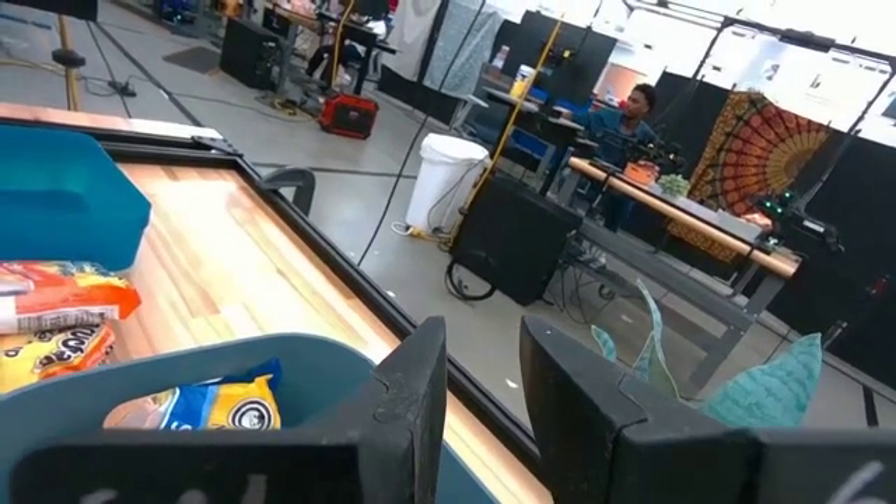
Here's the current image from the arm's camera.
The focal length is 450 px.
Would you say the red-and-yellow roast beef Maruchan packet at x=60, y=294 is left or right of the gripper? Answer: left
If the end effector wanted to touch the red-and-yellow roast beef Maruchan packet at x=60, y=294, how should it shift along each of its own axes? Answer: left by 26.2 centimeters, then down by 7.2 centimeters, then forward by 16.9 centimeters
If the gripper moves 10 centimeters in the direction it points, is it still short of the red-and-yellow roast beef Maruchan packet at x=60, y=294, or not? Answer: yes
